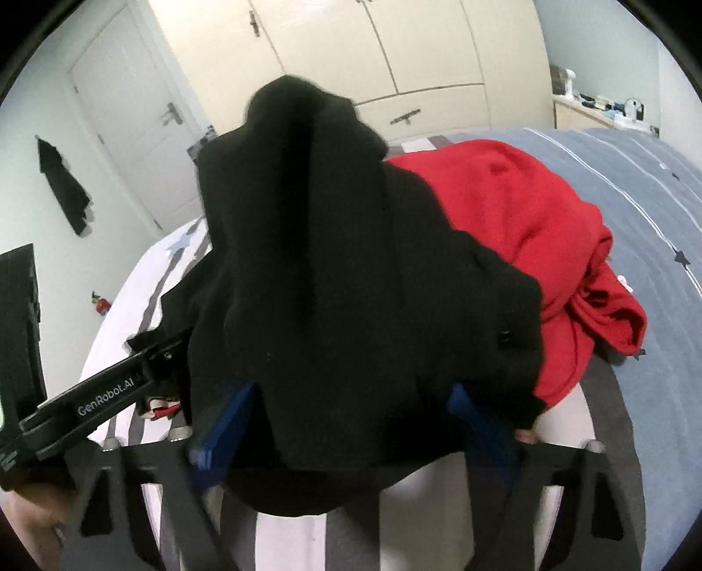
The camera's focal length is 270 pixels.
Judging by eye, the red garment at (527, 211) is 10.0 cm from the camera.
The photo places the surface at (422, 486) at a depth of 14.5 cm.
The vector from the red garment at (527, 211) to the surface at (351, 178) has a length of 8.3 cm.
Depth comparison of the surface at (531, 301) and the surface at (517, 222): the farther is the surface at (517, 222).
Looking through the camera, the surface at (275, 429) is about 8.5 cm away.
